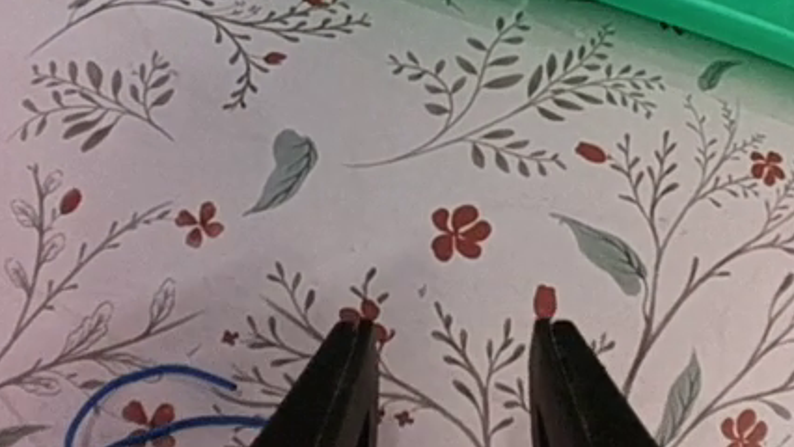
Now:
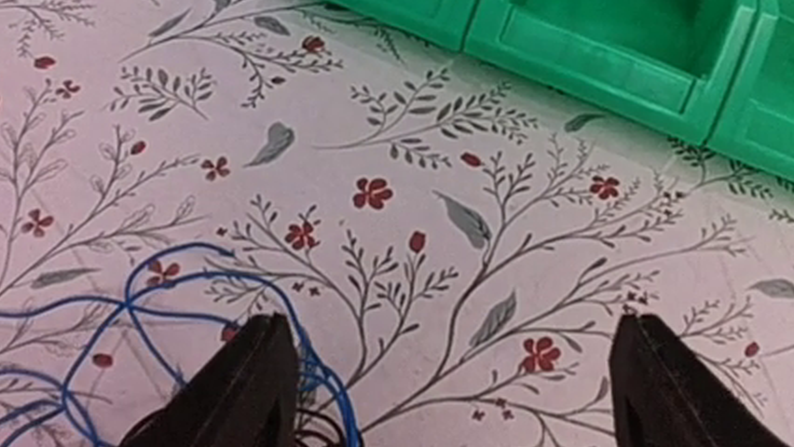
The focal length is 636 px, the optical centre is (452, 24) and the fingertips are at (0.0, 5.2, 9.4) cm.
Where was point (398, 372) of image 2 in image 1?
out of view
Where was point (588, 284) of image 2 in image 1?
[780, 316]
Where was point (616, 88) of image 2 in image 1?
[782, 27]
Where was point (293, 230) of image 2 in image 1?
[347, 316]
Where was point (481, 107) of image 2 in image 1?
[584, 66]
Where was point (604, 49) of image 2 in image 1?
out of view
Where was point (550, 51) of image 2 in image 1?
out of view
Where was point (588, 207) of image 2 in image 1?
[755, 201]
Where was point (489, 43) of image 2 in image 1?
out of view
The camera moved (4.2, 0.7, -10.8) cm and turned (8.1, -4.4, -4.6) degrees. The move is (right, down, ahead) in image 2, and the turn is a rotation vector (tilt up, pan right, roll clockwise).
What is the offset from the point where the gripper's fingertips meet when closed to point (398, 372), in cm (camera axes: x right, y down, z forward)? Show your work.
Same point in image 1: out of view, so can't triangulate
Depth ≈ 20.3 cm
Right of the camera ≈ -1.9 cm
Down from the camera ≈ 12.4 cm
Offset = (right, down, depth) − fingertips = (-1.9, 12.4, 20.3) − (0.0, 5.2, 9.4) = (-1.9, 7.2, 10.9) cm
If I closed now, would that point be between the fingertips? no
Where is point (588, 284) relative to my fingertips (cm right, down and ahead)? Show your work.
Same point in image 1: (780, 316)
Lens distortion: too large to triangulate
Depth ≈ 23.9 cm
Right of the camera ≈ 5.5 cm
Down from the camera ≈ 10.5 cm
Offset = (right, down, depth) − fingertips = (5.5, 10.5, 23.9) − (0.0, 5.2, 9.4) = (5.5, 5.3, 14.5) cm
If I closed now, would that point be between the fingertips? no
